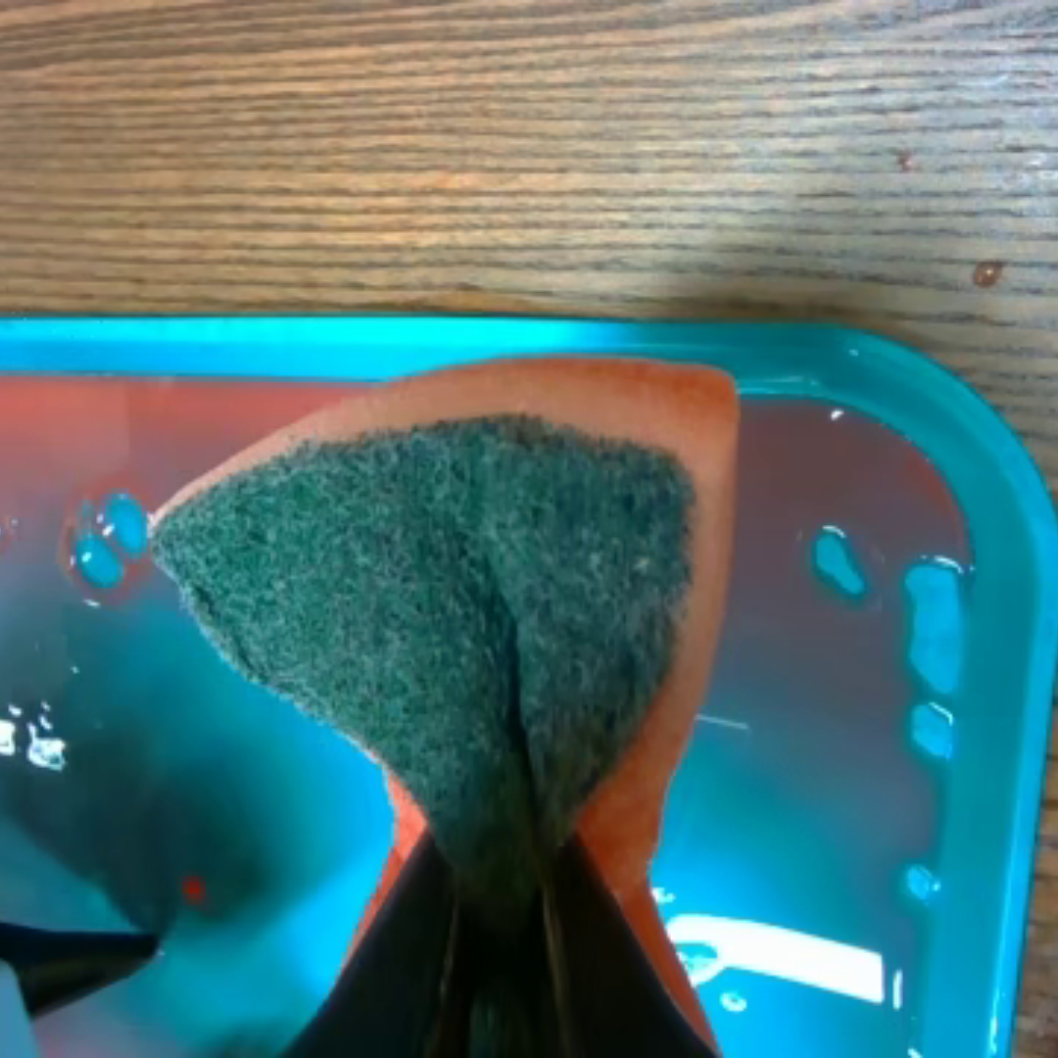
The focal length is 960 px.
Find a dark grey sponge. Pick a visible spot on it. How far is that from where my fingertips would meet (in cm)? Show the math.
Where the fingertips would meet: pixel (495, 874), depth ~ 9.5 cm
Dark grey sponge: pixel (430, 571), depth ~ 8.4 cm
Ahead = object depth - fingertip depth = 8.4 - 9.5 = -1.1 cm
Right of the fingertips ~ -0.6 cm
Down from the fingertips ~ -3.1 cm
Total distance = sqrt(ahead**2 + right**2 + down**2) = sqrt((-1.1)**2 + (-0.6)**2 + (-3.1)**2) = 3.3 cm
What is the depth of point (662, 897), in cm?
22.2
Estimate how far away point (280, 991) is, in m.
0.27
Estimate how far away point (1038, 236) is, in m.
0.17
